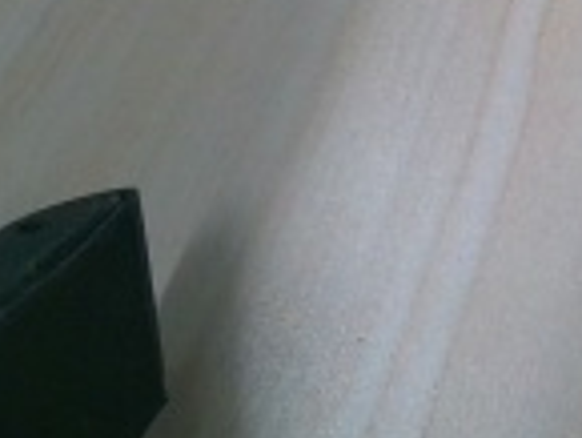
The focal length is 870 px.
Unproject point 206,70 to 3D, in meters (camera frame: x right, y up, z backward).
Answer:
(-0.010, 0.020, -0.120)

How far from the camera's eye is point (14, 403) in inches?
2.65

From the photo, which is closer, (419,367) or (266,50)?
(419,367)

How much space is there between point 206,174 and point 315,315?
0.076 feet

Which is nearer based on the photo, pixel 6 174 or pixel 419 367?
pixel 419 367

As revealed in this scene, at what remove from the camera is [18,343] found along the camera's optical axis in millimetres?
67

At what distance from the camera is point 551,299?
3.86 inches

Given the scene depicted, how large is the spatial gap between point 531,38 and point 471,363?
4.5cm

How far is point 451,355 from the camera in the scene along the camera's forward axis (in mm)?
98

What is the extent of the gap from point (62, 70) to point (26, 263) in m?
0.06

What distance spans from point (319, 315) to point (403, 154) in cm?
2.3

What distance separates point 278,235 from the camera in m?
0.11

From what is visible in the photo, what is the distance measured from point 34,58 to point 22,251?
0.194ft

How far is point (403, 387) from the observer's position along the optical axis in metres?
0.10

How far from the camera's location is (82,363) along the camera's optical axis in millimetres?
75

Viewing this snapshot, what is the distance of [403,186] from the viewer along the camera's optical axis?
0.352 ft

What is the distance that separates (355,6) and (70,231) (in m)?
0.06

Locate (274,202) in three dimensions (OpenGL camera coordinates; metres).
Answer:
(-0.001, 0.002, -0.110)

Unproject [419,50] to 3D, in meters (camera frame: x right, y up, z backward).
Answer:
(0.017, 0.022, -0.115)

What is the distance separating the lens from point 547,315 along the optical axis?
97 millimetres
